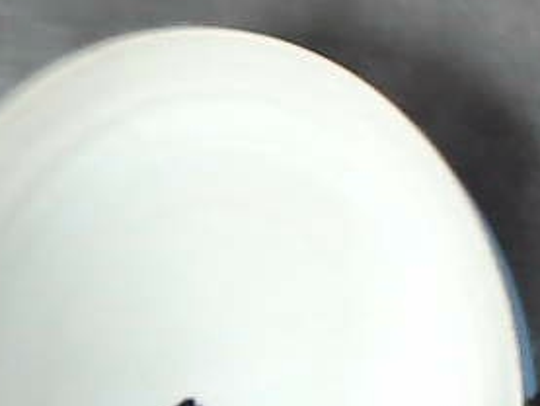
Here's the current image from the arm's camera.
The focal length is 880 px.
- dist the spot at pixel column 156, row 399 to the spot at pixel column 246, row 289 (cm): 4.3
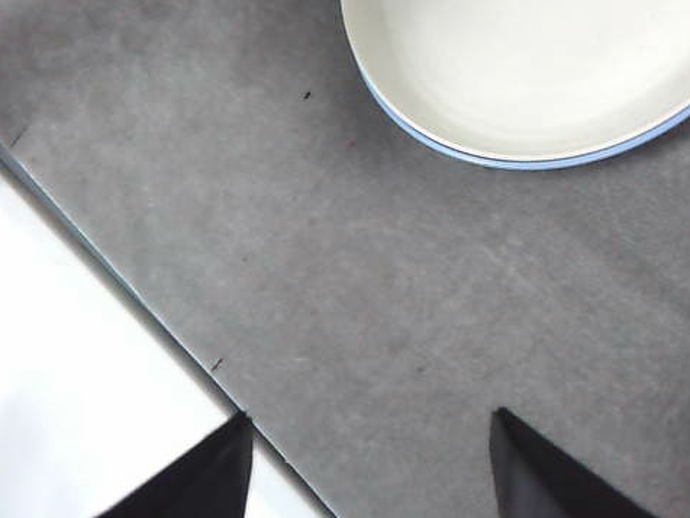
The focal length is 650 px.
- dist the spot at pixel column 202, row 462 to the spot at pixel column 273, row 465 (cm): 24.4
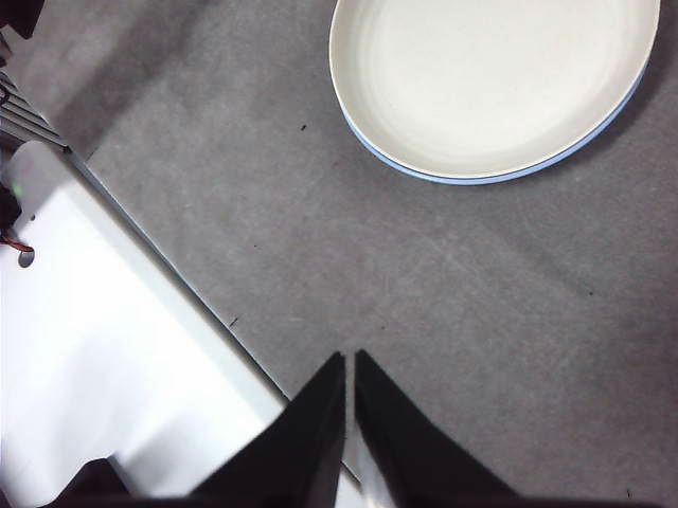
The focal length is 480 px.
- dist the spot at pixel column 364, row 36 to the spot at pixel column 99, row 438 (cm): 36.7
